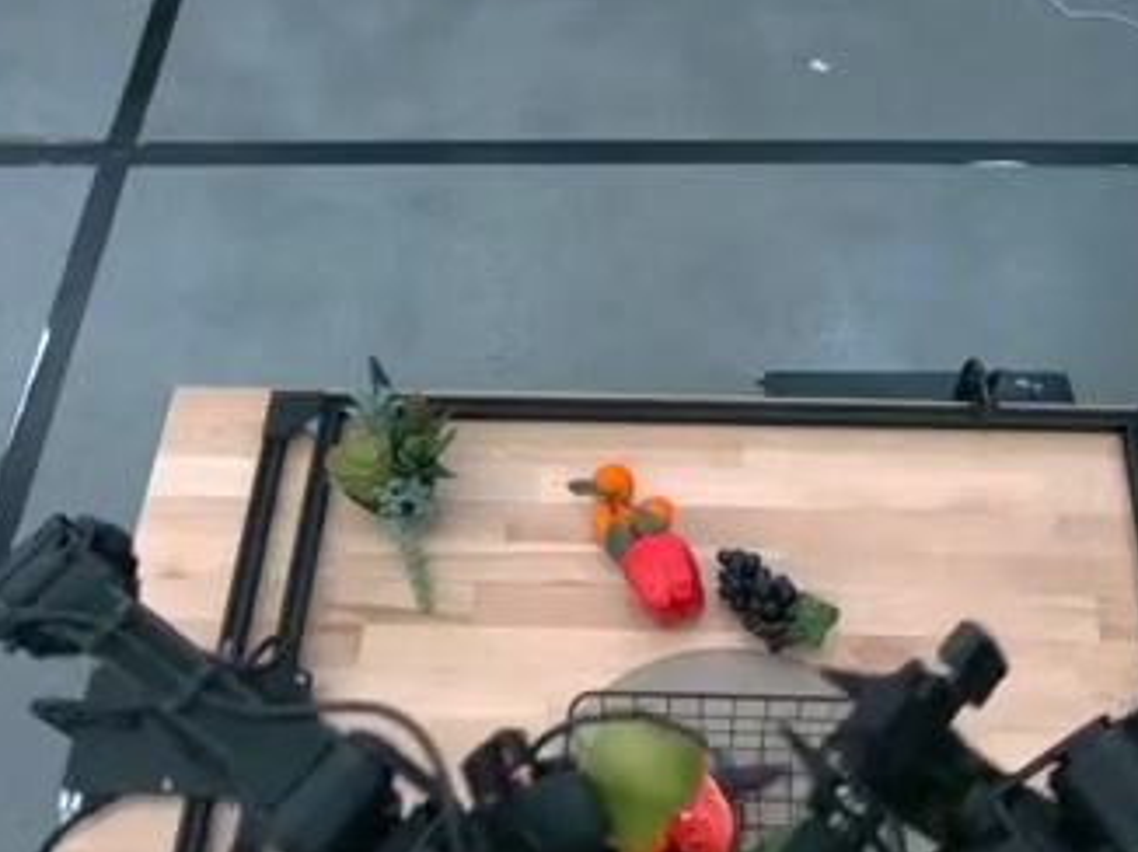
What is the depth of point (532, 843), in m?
0.672
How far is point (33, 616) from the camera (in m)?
0.613
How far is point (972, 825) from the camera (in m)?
0.588
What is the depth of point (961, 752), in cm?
60.4
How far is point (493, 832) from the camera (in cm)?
68.0
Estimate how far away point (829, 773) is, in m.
0.641
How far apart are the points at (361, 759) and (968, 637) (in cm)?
34.5
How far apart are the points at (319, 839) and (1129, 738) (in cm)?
41.1
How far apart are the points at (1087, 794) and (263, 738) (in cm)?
42.6
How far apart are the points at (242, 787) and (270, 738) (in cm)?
2.9
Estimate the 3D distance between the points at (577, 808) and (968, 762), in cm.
23.2
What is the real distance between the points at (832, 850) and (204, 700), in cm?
35.5
